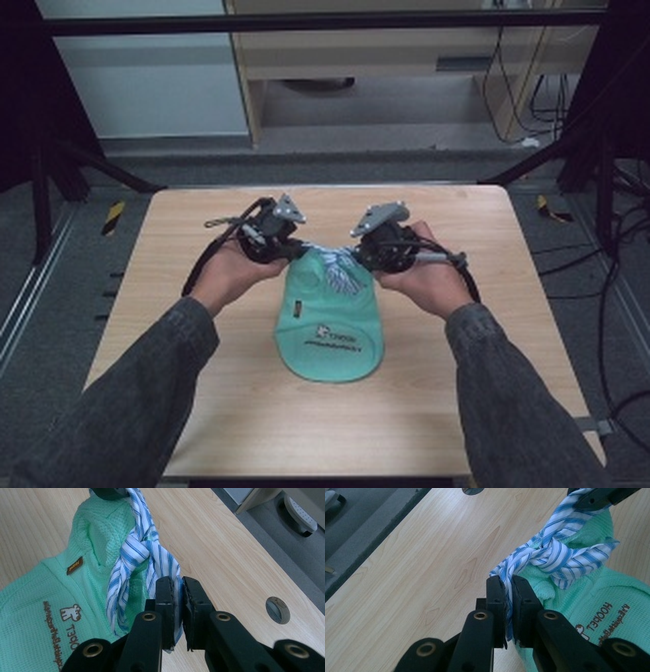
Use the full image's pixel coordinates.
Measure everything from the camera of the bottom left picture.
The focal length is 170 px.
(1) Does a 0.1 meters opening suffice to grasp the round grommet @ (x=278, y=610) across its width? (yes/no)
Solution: Yes
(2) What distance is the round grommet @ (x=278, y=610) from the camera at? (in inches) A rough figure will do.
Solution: 11 inches
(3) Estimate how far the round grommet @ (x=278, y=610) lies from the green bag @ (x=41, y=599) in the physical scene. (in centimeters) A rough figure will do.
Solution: 36 centimeters
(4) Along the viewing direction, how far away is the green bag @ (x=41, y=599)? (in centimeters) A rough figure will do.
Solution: 20 centimeters
